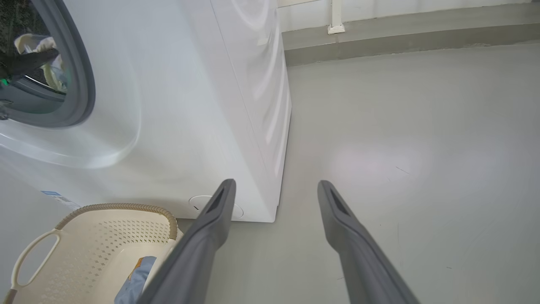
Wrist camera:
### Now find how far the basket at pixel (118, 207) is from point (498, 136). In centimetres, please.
83.4 centimetres

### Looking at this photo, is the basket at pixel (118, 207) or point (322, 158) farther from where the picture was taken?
Point (322, 158)

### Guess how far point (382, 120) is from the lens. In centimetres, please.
58.2 centimetres

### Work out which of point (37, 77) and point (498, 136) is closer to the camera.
Point (37, 77)

